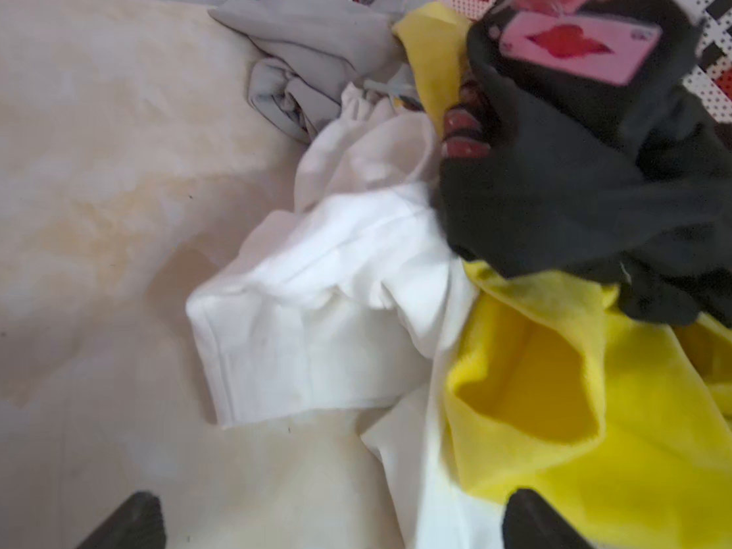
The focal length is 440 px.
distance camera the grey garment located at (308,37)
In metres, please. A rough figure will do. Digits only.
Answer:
0.29
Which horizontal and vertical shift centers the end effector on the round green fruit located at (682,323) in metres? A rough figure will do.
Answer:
round green fruit not visible
